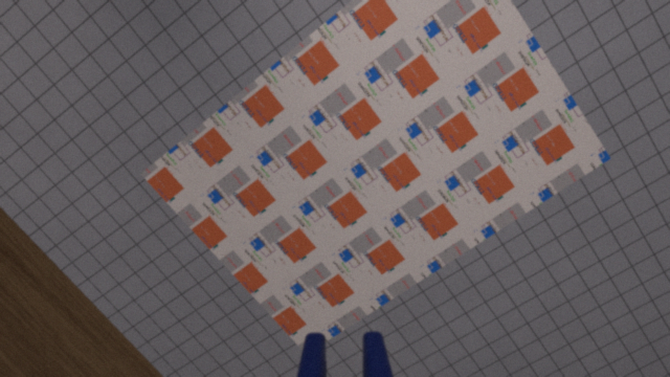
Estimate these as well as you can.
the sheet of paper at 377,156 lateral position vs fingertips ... 2.9 cm to the right
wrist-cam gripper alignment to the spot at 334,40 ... 0.4 cm to the left; 7.0 cm up
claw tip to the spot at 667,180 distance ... 35.5 cm
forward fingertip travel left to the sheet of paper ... 25.5 cm
